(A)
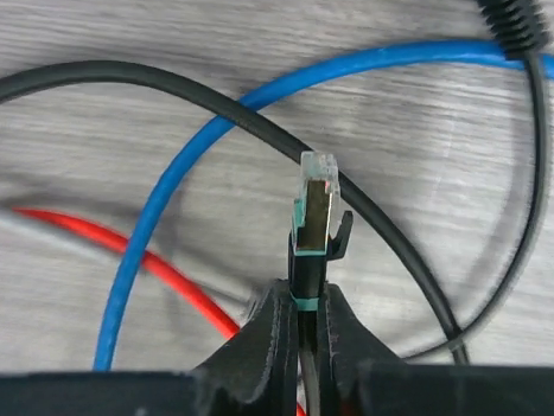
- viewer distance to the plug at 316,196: 4.3 inches
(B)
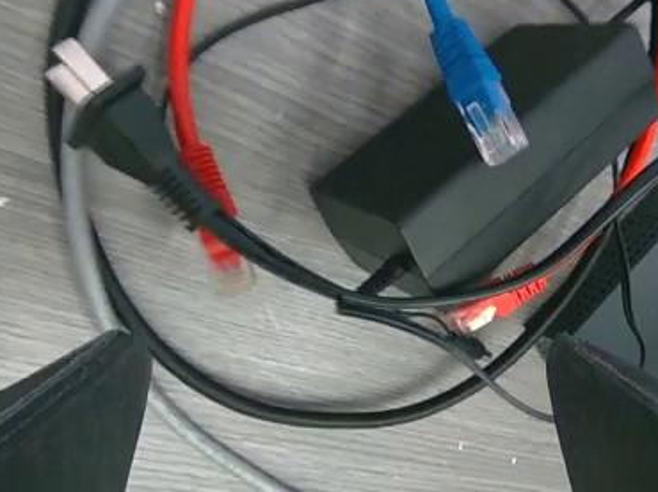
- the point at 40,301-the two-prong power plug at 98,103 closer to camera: the two-prong power plug at 98,103
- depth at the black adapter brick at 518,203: 8.2 inches
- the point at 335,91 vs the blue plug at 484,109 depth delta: 1.9 inches
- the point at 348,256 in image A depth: 6.8 inches
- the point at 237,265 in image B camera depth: 7.8 inches
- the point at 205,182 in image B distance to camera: 7.7 inches
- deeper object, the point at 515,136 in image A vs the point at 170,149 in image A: the point at 170,149 in image A
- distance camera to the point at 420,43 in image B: 9.9 inches
